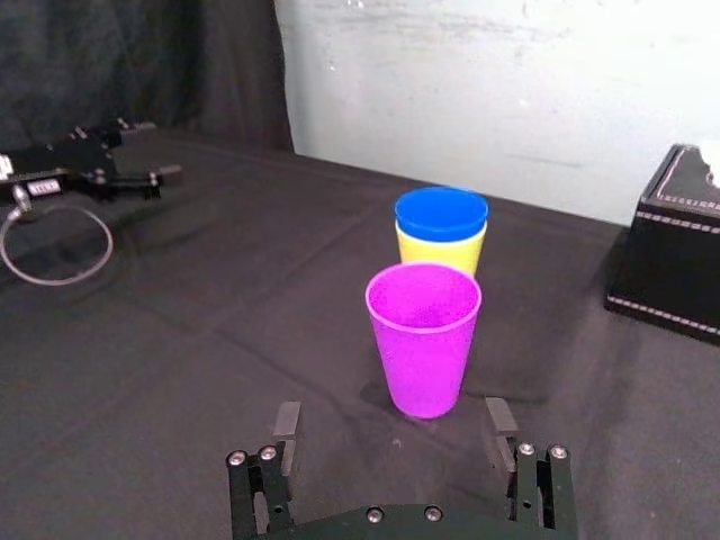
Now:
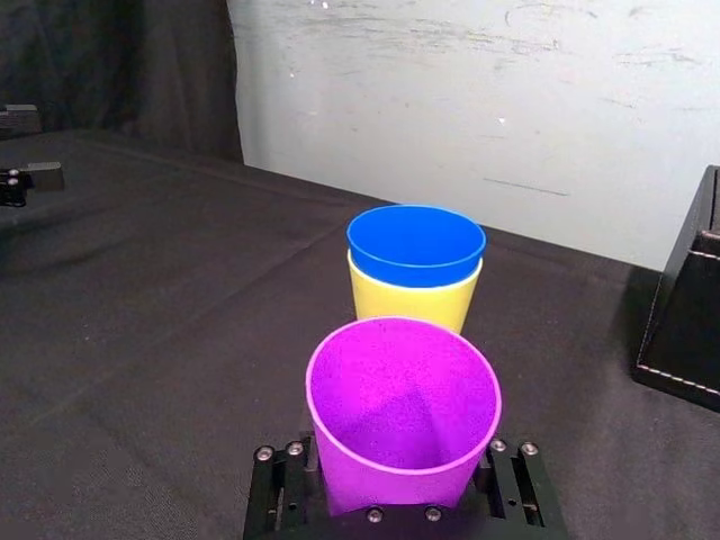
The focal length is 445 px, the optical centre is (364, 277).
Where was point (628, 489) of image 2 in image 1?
[588, 374]
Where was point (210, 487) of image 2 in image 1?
[313, 376]
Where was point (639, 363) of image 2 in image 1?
[609, 296]
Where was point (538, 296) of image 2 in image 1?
[541, 253]
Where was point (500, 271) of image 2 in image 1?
[514, 235]
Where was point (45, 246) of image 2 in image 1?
[160, 229]
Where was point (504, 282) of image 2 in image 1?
[515, 243]
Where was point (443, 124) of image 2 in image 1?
[470, 107]
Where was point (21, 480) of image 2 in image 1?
[197, 373]
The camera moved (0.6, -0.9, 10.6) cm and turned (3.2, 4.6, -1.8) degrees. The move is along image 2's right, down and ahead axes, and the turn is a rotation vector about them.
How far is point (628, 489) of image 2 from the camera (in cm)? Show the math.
Match in image 1: (588, 374)
Lens distortion: small
With the camera's turn undone = (588, 374) rotated by (-3.2, -4.6, 1.8) degrees = (544, 403)
Parallax in y = 403 - 489 = -86 px
Pixels from centre = 403 - 277 = 126 px
Depth = (focal length * move down - pixels from centre * move ahead) / parallax = (445 * (-0.9) - 126 * 10.6) / (-86) = (-400.5 - 1335.6) / (-86) = -1736.1 / (-86) = 20.2 cm
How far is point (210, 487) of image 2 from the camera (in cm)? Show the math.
Match in image 1: (313, 376)
Lens distortion: small
With the camera's turn undone = (313, 376) rotated by (-3.2, -4.6, 1.8) degrees = (272, 402)
Parallax in y = 402 - 487 = -85 px
Pixels from centre = 402 - 277 = 125 px
Depth = (focal length * move down - pixels from centre * move ahead) / parallax = (445 * (-0.9) - 125 * 10.6) / (-85) = (-400.5 - 1325) / (-85) = -1725.5 / (-85) = 20.3 cm
